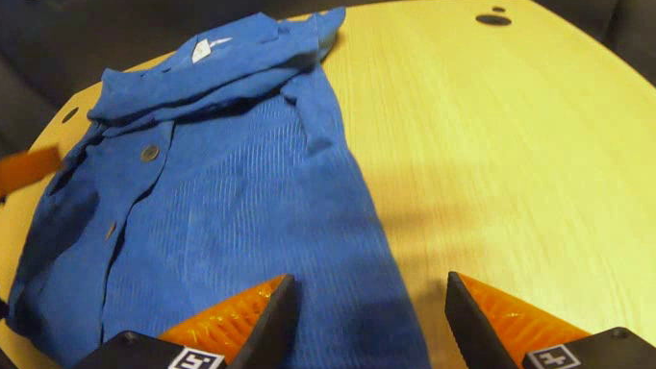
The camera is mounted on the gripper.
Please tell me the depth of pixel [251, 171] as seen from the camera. 23.0 cm
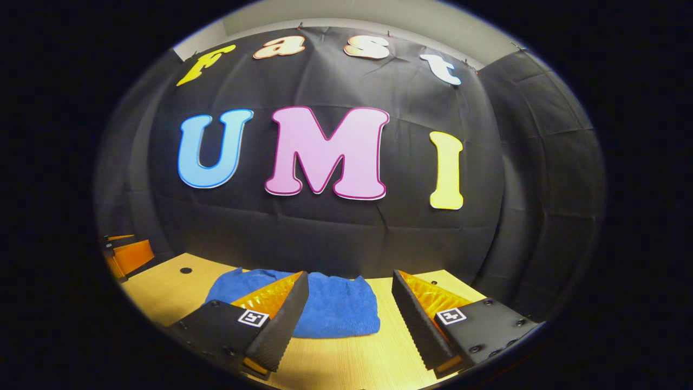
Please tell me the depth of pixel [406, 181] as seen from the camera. 50.8 cm
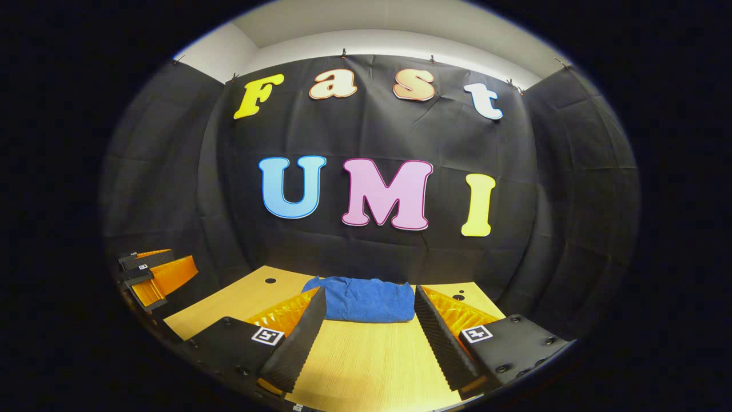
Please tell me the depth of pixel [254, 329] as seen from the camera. 6.1 cm
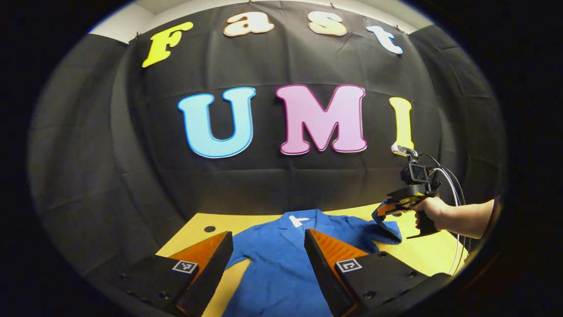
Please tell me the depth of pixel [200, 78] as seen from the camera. 53.8 cm
